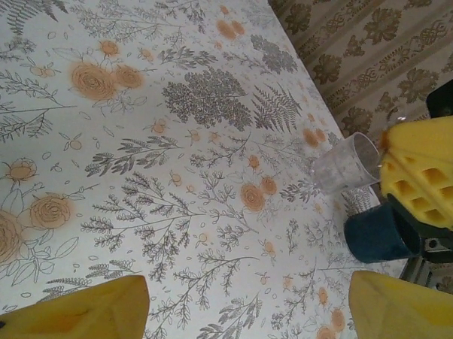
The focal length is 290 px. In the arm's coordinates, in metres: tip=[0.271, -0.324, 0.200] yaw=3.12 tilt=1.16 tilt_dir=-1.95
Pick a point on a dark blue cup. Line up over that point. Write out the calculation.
Dark blue cup: pixel (376, 234)
Where the gripper would land: (91, 334)
Error right in the picture ≈ 0.346 m
Error up in the picture ≈ 0.148 m
Picture right, in the arm's axes = (cos(yaw), sin(yaw)) = (cos(3.12), sin(3.12)) = (-1.000, 0.022)
Picture up, in the arm's axes = (-sin(yaw), cos(yaw)) = (-0.022, -1.000)
Move = error right × picture right + error up × picture up = 0.346 × (-1.000, 0.022) + 0.148 × (-0.022, -1.000) = (-0.349, -0.140) m
Goal = tip + move = (0.271, -0.324) + (-0.349, -0.140) = (-0.078, -0.464) m
Length of the move = √((-0.349)² + (-0.140)²) = 0.376 m
Lined up to begin with (within 0.02 m)? 0.376 ≥ 0.02, so no
